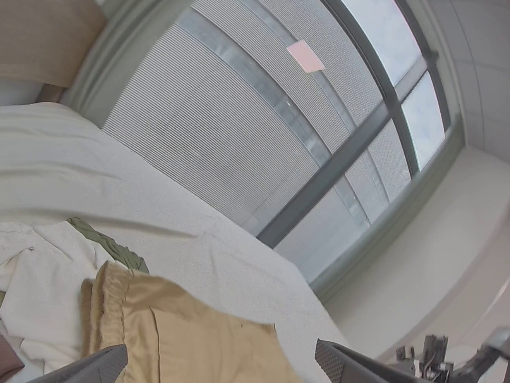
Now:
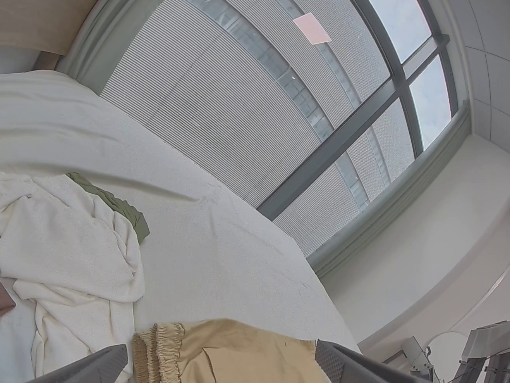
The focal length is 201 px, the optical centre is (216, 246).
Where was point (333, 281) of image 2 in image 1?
[337, 304]
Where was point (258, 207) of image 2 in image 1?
[259, 235]
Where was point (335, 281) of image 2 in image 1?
[339, 304]
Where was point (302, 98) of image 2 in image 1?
[298, 123]
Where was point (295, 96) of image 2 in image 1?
[291, 124]
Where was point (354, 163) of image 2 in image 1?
[352, 185]
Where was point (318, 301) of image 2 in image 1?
[322, 328]
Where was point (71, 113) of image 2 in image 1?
[73, 150]
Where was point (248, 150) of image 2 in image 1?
[247, 179]
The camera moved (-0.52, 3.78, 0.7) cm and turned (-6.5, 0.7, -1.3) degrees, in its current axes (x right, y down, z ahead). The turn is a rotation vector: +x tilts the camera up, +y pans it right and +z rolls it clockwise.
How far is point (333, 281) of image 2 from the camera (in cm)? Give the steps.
In image 1: (337, 304)
Lens distortion: too large to triangulate
Depth ≈ 190.4 cm
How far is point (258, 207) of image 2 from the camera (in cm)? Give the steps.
In image 1: (259, 235)
Lens distortion: small
Without the rotation = (259, 235) rotated by (6.5, -0.7, 1.3) degrees = (257, 213)
Parallax in y = 213 − 207 = 6 px, too small to triangulate
Depth ≈ 155.7 cm
